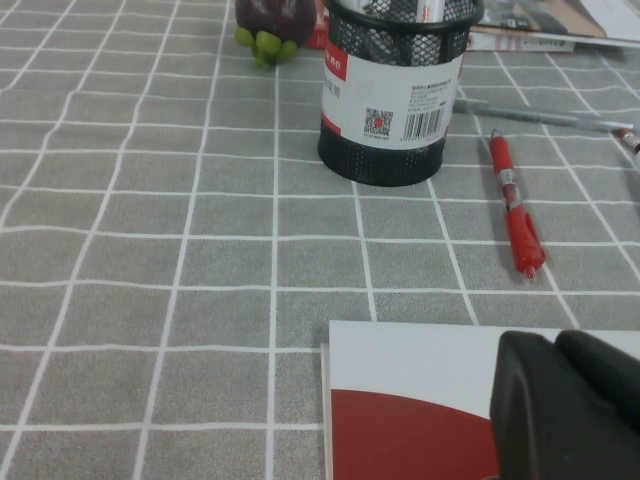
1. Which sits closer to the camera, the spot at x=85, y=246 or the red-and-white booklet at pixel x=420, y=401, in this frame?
the red-and-white booklet at pixel x=420, y=401
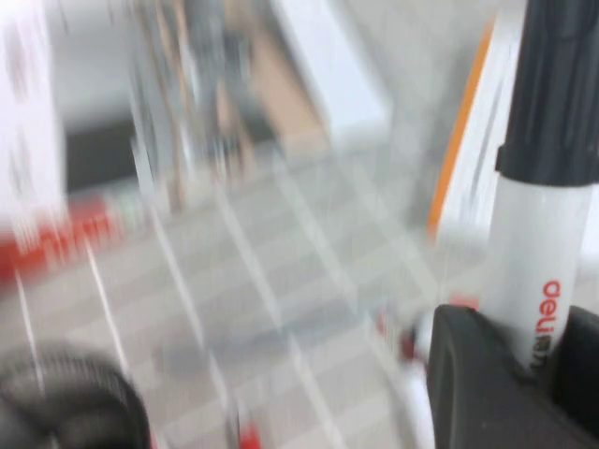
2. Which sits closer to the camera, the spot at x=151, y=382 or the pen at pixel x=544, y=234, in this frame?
the pen at pixel x=544, y=234
